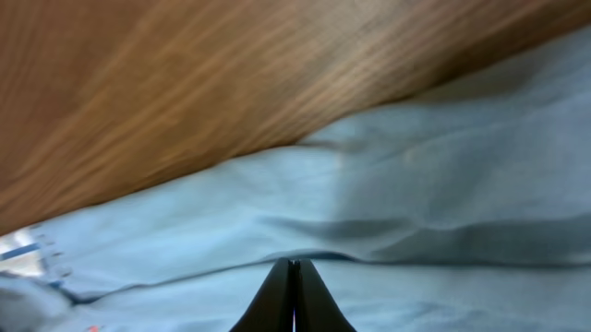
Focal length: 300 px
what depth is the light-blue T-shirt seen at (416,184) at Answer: 15.6 centimeters
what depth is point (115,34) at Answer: 17.8 centimeters
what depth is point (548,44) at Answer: 11.7 centimeters
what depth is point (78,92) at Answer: 20.6 centimeters
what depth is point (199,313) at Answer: 24.9 centimeters
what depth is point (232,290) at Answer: 22.7 centimeters
